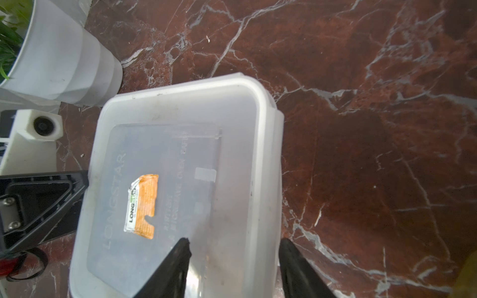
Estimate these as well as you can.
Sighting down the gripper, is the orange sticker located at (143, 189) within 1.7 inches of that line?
no
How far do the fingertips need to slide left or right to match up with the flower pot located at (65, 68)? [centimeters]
22.7 centimeters to the left
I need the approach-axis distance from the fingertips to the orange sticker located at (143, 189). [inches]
roughly 1.7 inches
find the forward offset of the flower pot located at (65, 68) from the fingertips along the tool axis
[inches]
roughly 7.2 inches
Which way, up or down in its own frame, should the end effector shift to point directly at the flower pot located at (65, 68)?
up
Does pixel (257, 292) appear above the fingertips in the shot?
no
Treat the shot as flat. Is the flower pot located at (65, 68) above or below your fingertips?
above
